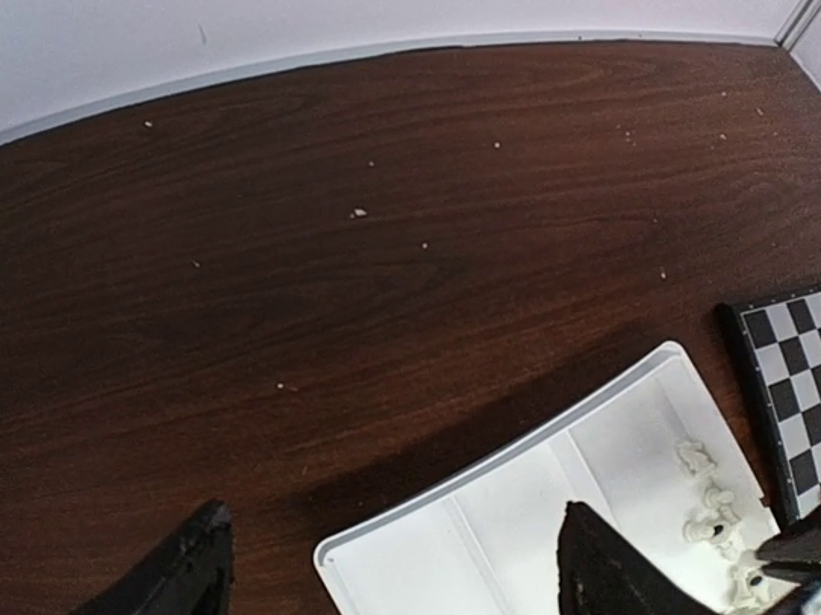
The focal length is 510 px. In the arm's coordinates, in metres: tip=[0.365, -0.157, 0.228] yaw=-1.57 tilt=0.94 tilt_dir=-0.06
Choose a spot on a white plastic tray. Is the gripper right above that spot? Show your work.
White plastic tray: at (464, 549)
Spot straight below the gripper: (371, 531)
Gap right in the picture ≈ 0.058 m
Gap up in the picture ≈ -0.012 m
Picture right, in the arm's axes = (cos(yaw), sin(yaw)) = (cos(-1.57), sin(-1.57)) = (0.001, -1.000)
Picture up, in the arm's axes = (-sin(yaw), cos(yaw)) = (1.000, 0.001)
Move = gap right · picture right + gap up · picture up = 0.058 · (0.001, -1.000) + (-0.012) · (1.000, 0.001) = (-0.012, -0.058) m
Target = tip + move = (0.365, -0.157) + (-0.012, -0.058) = (0.353, -0.215) m
Length of the move = √((-0.012)² + (-0.058)²) = 0.059 m
Lined up (within 0.02 m)? 0.059 ≥ 0.02, so no
